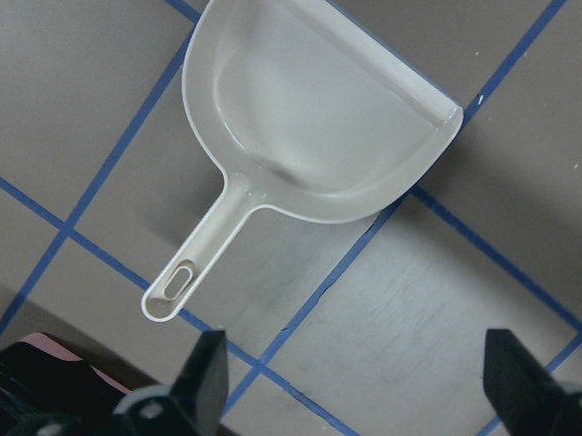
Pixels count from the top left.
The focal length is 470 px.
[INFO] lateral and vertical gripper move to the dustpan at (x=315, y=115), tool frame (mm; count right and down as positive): (-25, -79)
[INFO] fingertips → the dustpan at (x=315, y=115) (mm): 302
